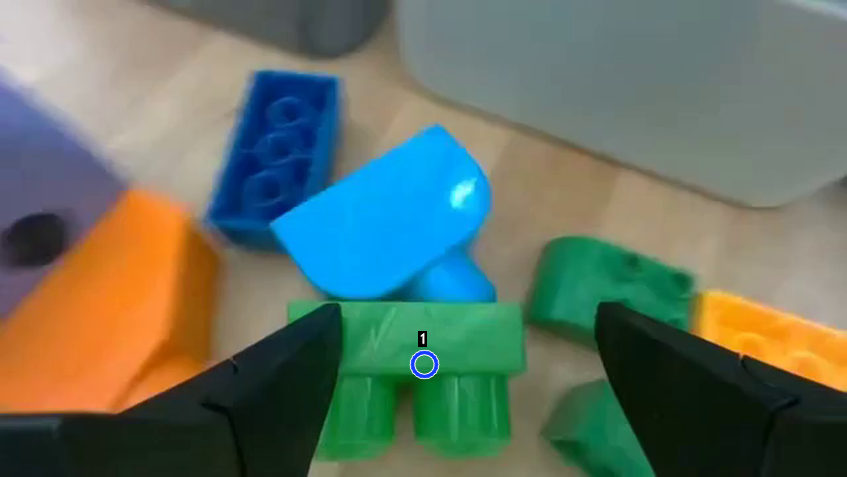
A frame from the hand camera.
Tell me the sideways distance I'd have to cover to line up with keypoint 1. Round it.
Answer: Just about 0.01 m to the left.
